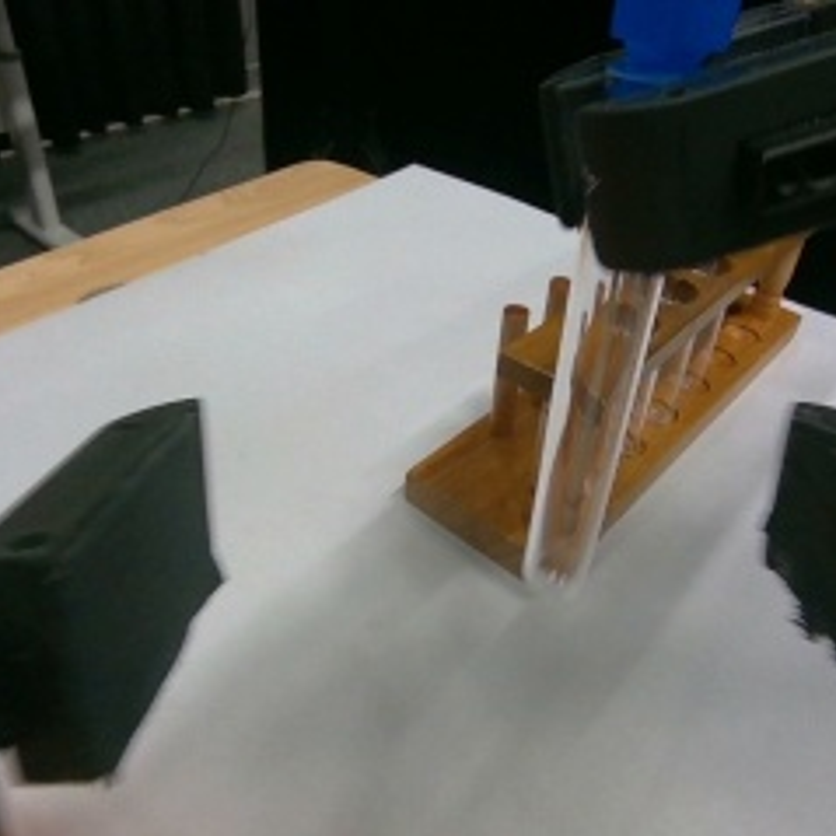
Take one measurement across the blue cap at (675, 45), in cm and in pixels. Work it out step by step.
Physical size ≈ 1.4 cm
Endpoints: (624, 45), (725, 45)
Size in the image = 725 − 624 = 101 px
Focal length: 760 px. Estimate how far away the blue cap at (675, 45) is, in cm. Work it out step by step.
Distance from the camera = focal length × physical size / size in the image = 760 × 1.4 / 101 = 10.5 cm
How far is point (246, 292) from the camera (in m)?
0.411
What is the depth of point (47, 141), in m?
2.094
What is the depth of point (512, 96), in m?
1.034
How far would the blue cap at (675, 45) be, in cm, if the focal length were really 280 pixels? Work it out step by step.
Distance from the camera = focal length × physical size / size in the image = 280 × 1.4 / 101 = 3.9 cm
